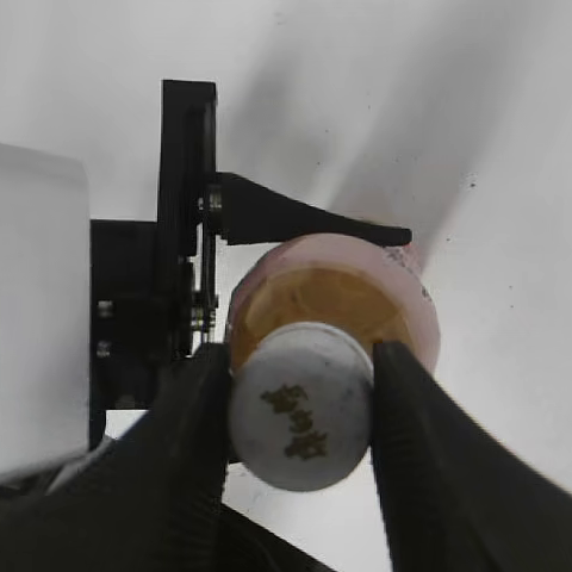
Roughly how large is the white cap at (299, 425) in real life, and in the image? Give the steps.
Physical size: about 2.8 cm
Endpoints: (297, 490), (303, 322)
Size in the image = sqrt((303 - 297)^2 + (490 - 322)^2) = 168 px
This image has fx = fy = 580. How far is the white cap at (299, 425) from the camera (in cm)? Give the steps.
Distance from the camera = focal length * physical size / size in the image = 580 * 2.8 / 168 = 9.7 cm
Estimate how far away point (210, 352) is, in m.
0.111
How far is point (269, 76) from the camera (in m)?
0.300
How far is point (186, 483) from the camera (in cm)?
7.8
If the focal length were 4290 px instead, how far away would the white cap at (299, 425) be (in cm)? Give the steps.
Distance from the camera = focal length * physical size / size in the image = 4290 * 2.8 / 168 = 71.5 cm
